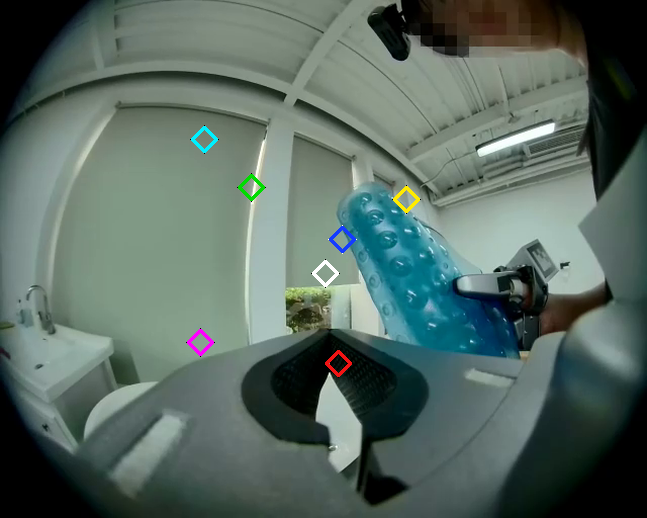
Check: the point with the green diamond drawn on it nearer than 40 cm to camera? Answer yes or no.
No.
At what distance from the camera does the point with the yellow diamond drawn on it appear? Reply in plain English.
About 185.5 cm from the camera.
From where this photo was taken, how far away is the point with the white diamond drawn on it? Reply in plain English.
Maybe 116.5 cm.
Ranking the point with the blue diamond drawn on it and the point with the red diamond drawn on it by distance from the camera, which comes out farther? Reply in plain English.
Farther: the point with the blue diamond drawn on it
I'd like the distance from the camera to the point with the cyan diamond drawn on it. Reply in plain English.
About 74.5 cm from the camera.
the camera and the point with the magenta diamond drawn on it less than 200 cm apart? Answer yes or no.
Yes.
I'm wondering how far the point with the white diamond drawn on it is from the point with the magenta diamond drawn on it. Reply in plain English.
The distance is about 93.7 cm.
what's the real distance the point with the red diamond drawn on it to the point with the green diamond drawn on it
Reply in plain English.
About 111.2 cm.
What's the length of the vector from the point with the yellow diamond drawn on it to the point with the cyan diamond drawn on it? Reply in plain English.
Close to 223.1 cm.
